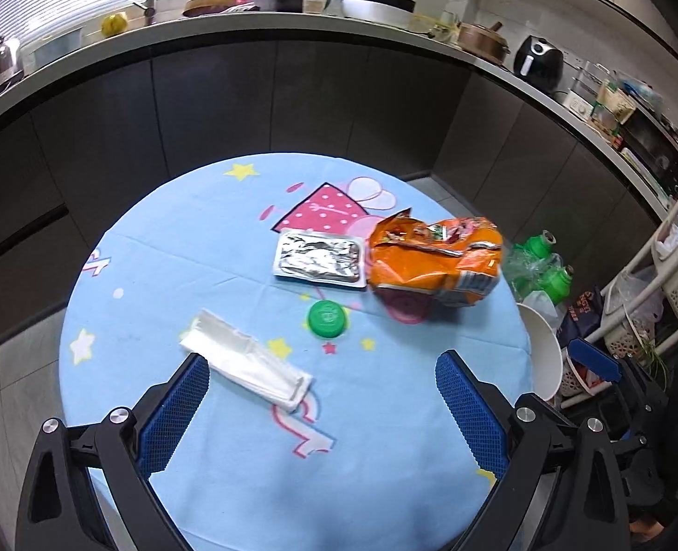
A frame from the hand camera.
How far into the scene is point (339, 209), counting from the camera, in m?
0.376 metres
Tell me which of point (207, 410) and point (457, 338) sits nearer to the lens.
point (207, 410)
Which sits in front relative to the camera, point (489, 374) or point (386, 450)?
point (386, 450)
Hey, which is nearer the camera, point (128, 475) or point (337, 124)?
point (128, 475)
Quick check: how far is point (489, 374) from point (339, 209), in m?
0.276 metres
